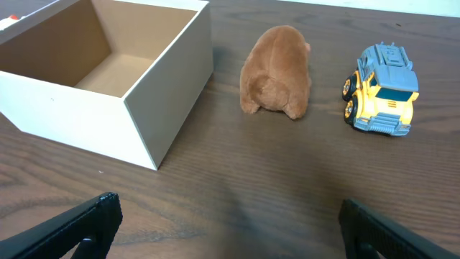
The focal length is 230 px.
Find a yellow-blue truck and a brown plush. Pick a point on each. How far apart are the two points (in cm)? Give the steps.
Yellow-blue truck: at (382, 97), depth ≈ 24.5 cm
Brown plush: at (277, 71), depth ≈ 24.8 cm
Gap across the image ≈ 11.5 cm
Depth gap = 24.8 - 24.5 = 0.3 cm
Total distance = sqrt(gap across the image^2 + depth gap^2) = sqrt(11.5^2 + 0.3^2) = 11.5 cm
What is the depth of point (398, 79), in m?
0.24
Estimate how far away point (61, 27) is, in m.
0.28
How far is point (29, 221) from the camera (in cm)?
21.3
